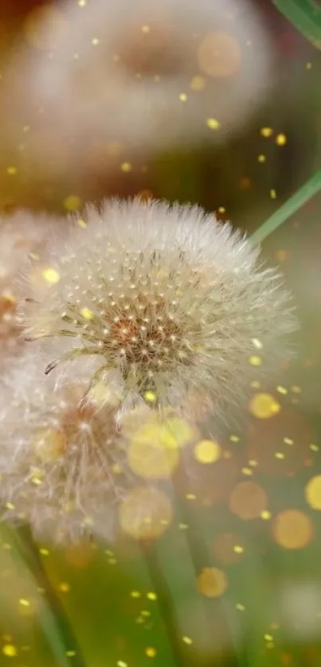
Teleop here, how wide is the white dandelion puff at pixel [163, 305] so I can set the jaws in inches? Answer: 1.7 inches
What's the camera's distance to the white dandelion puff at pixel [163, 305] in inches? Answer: 6.5 inches
